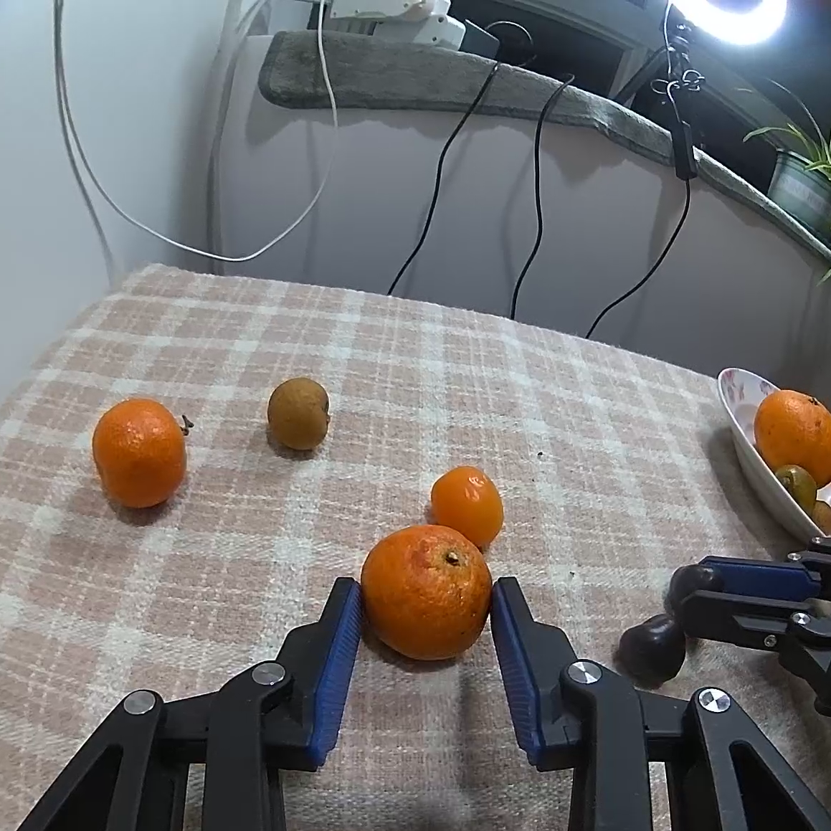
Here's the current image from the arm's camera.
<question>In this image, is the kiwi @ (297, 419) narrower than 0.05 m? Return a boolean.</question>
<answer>true</answer>
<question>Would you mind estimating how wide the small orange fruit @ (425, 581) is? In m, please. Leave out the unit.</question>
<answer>0.034</answer>
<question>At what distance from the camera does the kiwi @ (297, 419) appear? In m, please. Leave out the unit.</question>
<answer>0.153</answer>
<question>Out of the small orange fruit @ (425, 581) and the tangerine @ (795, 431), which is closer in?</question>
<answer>small orange fruit</answer>
